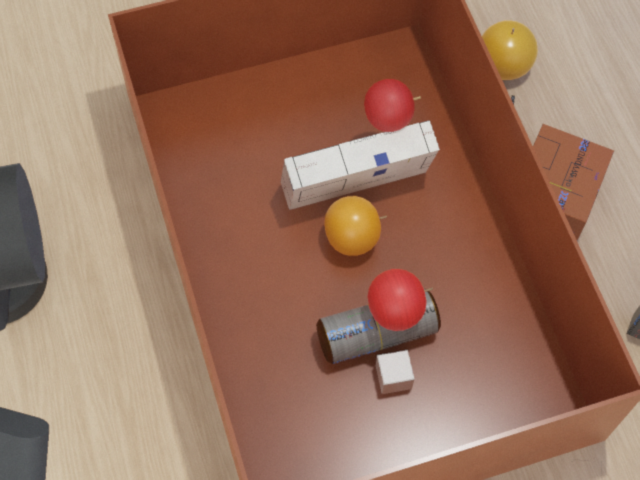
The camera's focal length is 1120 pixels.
**Question:** Looking at this photo, what's the depth of the cube near (394,372)?
**Answer:** 124 cm

**Question:** What's the z-distance of the box near (358,164) from the camera?
**Answer:** 129 cm

**Question:** Tell me how far it is between the surface at (497,142) and the surface at (343,407).
**Answer:** 36 cm

**Question:** If you measured straight from the can near (368,333) to the cube near (394,372) with a ruler, what would you get?
**Answer:** 5 cm

